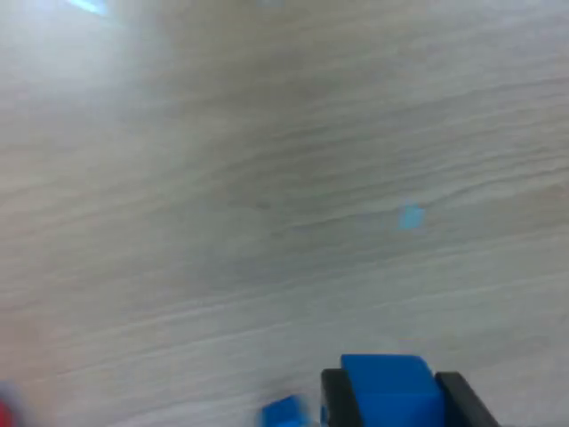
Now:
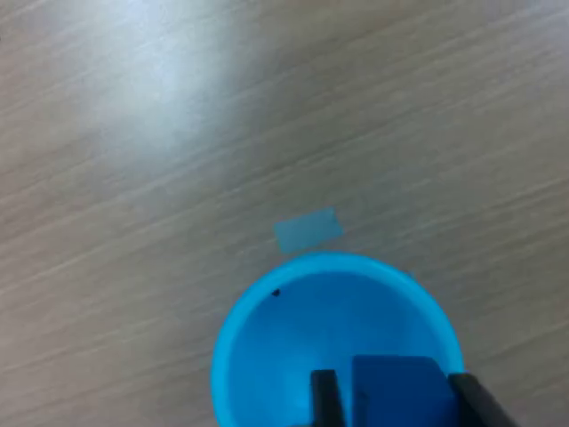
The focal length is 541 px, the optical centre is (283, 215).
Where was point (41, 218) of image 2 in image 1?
out of view
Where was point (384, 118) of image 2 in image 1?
out of view
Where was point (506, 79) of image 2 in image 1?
out of view
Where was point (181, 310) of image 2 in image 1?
out of view
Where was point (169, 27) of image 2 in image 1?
out of view
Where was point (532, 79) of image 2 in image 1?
out of view
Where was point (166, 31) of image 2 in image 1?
out of view
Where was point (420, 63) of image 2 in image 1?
out of view
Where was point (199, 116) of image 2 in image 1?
out of view
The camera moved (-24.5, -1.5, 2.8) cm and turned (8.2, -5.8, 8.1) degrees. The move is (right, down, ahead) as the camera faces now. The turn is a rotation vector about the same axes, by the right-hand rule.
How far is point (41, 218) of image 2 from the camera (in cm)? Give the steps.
Match in image 1: out of view, so can't triangulate
Estimated depth ≈ 28.9 cm
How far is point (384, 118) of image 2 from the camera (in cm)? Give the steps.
Match in image 1: out of view, so can't triangulate
Estimated depth ≈ 28.0 cm
